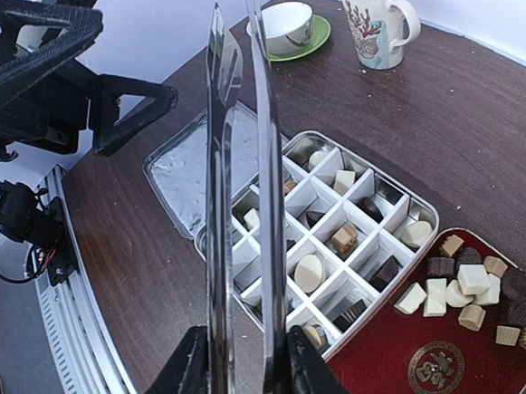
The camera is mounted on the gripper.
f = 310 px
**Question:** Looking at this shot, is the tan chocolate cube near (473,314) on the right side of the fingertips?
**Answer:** yes

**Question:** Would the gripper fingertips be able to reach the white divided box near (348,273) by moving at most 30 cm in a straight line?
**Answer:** yes

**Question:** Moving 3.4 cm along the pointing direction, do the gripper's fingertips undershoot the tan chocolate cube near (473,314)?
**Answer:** yes

